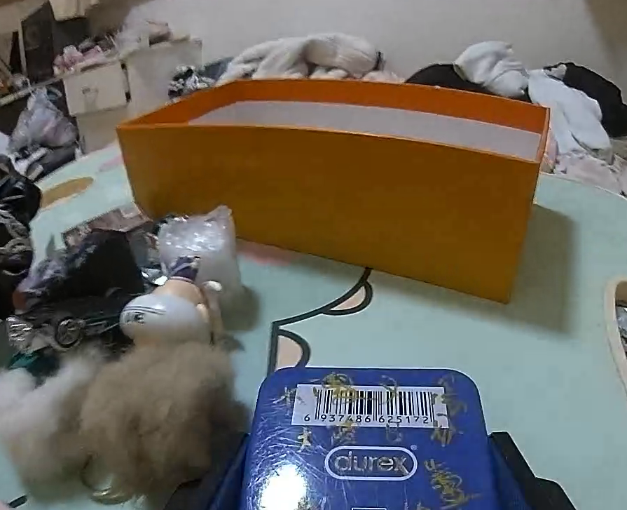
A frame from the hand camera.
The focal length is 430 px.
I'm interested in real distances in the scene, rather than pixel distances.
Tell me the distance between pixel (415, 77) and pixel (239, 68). Around 55.3 centimeters
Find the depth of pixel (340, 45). Around 123.6 centimeters
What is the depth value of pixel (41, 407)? Around 11.2 centimeters
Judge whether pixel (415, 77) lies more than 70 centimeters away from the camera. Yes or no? Yes
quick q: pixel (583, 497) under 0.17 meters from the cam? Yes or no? Yes
